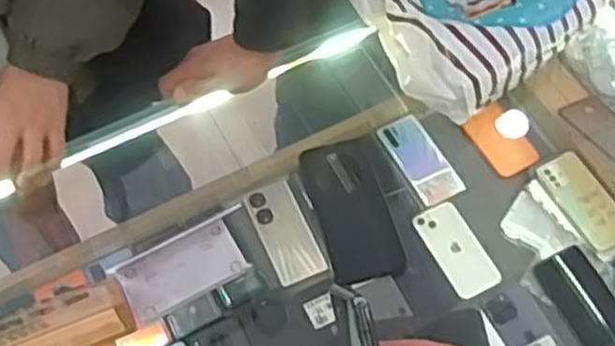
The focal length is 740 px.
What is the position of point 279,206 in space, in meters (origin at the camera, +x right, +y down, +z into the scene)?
(-0.044, 0.053, 1.171)

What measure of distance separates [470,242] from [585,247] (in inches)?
6.82

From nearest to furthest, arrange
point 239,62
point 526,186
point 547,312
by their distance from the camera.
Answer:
point 239,62 < point 547,312 < point 526,186

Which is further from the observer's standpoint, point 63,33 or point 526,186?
point 526,186

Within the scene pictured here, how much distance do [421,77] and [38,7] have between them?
0.426 m

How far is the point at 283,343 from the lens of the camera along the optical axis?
1.066 meters

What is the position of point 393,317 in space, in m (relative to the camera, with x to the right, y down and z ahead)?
(0.127, 0.212, 1.093)

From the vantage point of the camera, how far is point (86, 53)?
81.8cm

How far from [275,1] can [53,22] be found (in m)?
0.254

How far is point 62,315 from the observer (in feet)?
2.337

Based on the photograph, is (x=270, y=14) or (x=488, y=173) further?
(x=488, y=173)

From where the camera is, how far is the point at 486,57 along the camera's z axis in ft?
2.727

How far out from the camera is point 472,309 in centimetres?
109.3

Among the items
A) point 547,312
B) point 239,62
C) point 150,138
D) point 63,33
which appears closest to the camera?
point 63,33

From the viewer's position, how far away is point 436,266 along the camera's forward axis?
113.0 cm

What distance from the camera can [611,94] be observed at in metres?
1.237

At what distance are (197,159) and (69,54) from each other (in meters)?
0.759

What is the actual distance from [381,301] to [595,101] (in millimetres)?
484

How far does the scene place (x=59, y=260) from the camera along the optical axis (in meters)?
1.138

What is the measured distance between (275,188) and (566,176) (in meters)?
0.460

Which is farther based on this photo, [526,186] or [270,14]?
[526,186]

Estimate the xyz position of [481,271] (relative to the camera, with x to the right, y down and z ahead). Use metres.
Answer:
(0.261, 0.148, 1.120)

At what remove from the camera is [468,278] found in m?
1.116
